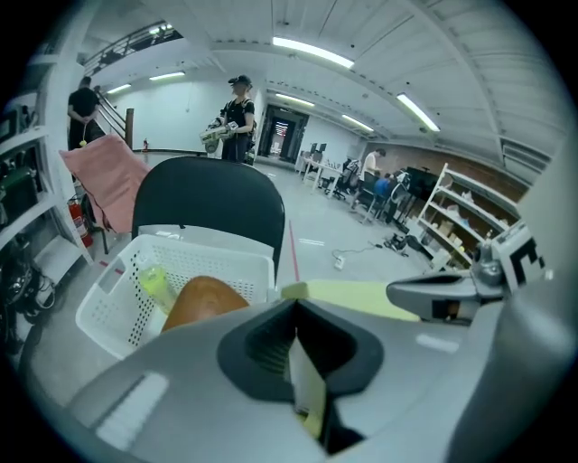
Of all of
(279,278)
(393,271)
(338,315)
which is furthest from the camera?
(393,271)

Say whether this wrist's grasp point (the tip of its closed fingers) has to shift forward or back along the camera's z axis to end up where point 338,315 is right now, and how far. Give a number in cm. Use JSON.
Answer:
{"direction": "back", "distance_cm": 3.8}

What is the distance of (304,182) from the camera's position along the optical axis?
13.041ft

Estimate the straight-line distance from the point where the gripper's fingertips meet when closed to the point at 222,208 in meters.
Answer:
0.30

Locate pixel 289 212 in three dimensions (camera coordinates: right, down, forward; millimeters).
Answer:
(-59, -277, 2016)

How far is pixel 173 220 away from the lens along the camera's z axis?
288mm

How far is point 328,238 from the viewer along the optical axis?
1.71 m

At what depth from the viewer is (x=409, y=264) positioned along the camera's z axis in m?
1.72

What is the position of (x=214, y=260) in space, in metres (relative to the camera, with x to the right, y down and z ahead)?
(-0.187, 0.070, 0.292)

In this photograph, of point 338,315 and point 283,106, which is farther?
point 283,106

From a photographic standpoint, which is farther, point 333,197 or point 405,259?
point 333,197

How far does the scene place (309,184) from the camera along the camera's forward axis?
3.97 metres

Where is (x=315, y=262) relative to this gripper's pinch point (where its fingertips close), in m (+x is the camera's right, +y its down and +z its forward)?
(0.202, 0.242, 1.149)

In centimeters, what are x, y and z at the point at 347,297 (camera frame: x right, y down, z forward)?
(21.3, 26.3, 48.7)

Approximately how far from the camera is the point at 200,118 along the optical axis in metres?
2.52

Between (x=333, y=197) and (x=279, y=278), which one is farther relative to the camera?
(x=333, y=197)

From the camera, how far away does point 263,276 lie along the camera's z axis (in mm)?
317

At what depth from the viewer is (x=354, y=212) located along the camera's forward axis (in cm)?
295.3

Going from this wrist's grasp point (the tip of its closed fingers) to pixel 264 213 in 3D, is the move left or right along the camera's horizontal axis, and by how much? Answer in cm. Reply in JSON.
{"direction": "left", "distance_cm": 8.2}

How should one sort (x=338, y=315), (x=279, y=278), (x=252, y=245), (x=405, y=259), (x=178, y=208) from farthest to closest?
(x=405, y=259) > (x=252, y=245) > (x=279, y=278) > (x=178, y=208) > (x=338, y=315)

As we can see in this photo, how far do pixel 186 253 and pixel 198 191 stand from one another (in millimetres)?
155

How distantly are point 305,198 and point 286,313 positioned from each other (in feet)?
9.34

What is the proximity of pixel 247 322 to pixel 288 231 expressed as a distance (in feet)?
4.99

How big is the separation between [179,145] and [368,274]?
512.1 cm

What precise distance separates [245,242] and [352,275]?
1.08 metres

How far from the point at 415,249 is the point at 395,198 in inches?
47.15

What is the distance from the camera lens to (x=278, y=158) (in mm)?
5247
